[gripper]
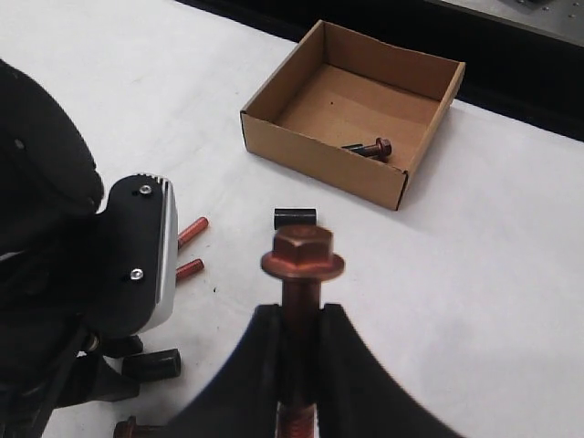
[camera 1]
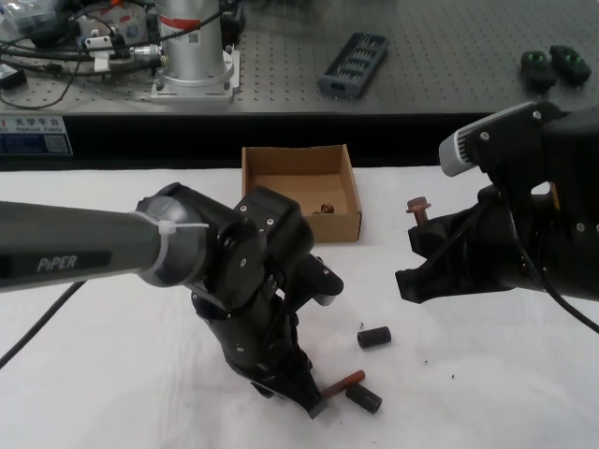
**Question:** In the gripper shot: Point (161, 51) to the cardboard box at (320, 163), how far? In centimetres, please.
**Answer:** The actual distance between point (161, 51) and the cardboard box at (320, 163) is close to 23.7 cm.

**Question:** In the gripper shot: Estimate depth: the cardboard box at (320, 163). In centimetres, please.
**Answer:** Measured from the camera, the cardboard box at (320, 163) is 36.1 cm away.

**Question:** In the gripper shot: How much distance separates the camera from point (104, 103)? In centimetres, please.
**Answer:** Relative to the camera, point (104, 103) sits at a depth of 43.1 cm.

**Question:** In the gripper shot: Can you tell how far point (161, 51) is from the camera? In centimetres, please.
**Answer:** The range from the camera to point (161, 51) is 47.7 cm.

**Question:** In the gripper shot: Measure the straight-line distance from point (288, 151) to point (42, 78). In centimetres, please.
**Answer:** The straight-line distance between point (288, 151) and point (42, 78) is 27.3 cm.

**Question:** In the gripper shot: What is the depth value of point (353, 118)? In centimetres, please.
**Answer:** From the lens, point (353, 118) is about 42.1 cm away.

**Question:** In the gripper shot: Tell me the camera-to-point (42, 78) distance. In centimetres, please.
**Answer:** Seen from the camera, point (42, 78) lies at a depth of 45.0 cm.

